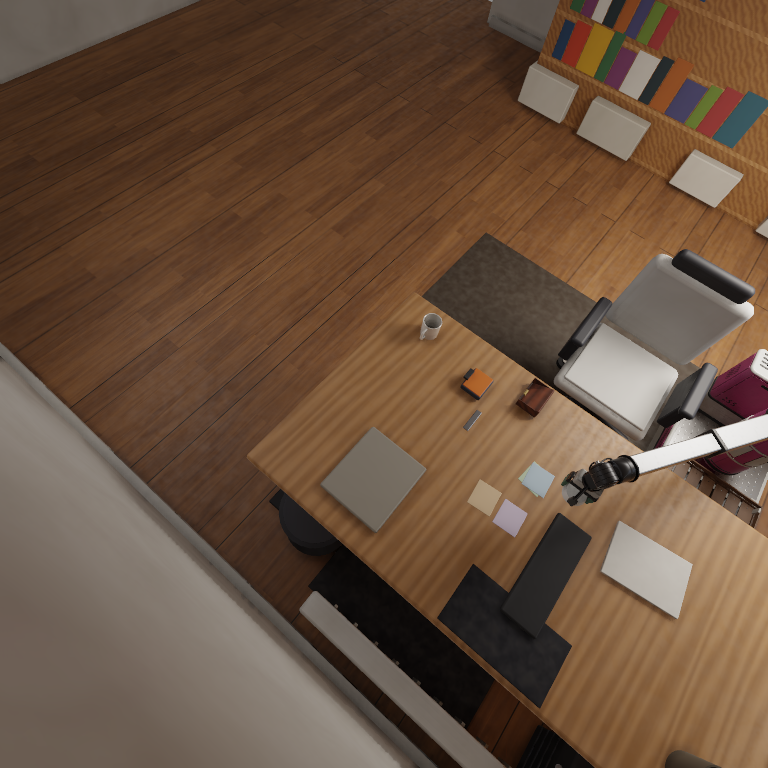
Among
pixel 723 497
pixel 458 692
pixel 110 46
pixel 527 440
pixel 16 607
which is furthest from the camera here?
pixel 110 46

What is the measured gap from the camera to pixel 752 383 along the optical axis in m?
2.312

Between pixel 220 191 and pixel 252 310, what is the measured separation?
111.3cm

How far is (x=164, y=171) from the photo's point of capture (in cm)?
346.1

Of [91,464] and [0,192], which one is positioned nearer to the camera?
[91,464]

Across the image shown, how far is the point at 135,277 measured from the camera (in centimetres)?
300.8

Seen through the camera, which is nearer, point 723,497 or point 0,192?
point 723,497

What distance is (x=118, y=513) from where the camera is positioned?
4.590 ft

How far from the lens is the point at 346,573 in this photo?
2314 millimetres

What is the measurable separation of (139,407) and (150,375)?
0.206 m

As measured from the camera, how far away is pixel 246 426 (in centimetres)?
262.2

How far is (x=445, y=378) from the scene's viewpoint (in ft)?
6.672

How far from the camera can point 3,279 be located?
290.8 cm

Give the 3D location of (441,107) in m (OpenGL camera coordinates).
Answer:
(0.515, 2.477, -4.137)

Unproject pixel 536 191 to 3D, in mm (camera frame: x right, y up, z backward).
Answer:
(1238, 1563, -3749)

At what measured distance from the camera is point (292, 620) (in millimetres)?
2207

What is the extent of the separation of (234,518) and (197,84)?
3715 mm

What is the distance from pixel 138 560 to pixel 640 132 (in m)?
4.494

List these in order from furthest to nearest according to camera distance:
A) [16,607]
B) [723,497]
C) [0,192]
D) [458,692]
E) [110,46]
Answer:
1. [110,46]
2. [0,192]
3. [723,497]
4. [458,692]
5. [16,607]

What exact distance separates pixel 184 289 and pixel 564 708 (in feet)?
9.617

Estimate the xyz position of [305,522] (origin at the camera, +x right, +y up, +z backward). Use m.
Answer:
(-0.358, -0.632, -2.108)

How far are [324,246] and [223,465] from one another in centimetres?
167.4

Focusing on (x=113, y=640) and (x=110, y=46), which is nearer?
(x=113, y=640)
